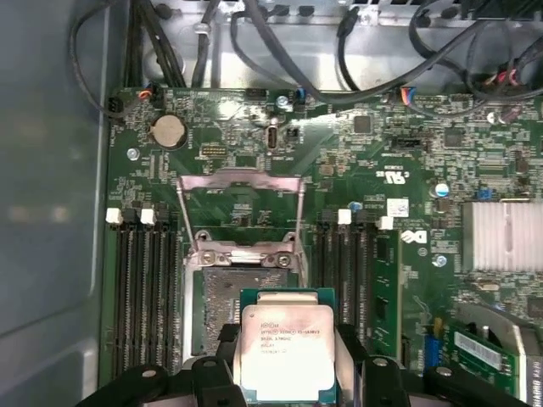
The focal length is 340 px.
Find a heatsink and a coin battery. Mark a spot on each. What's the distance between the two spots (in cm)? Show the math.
Heatsink: pixel (505, 236), depth ≈ 19.9 cm
Coin battery: pixel (168, 131), depth ≈ 20.9 cm
Offset across the image ≈ 21.4 cm
Depth offset = 20.9 − 19.9 = 1.0 cm
Straight-line distance = √(offset across the image² + depth offset²) = √(21.4² + 1.0²) = 21.4 cm
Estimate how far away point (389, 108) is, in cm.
21.5
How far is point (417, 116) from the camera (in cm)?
21.5
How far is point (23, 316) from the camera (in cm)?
14.7
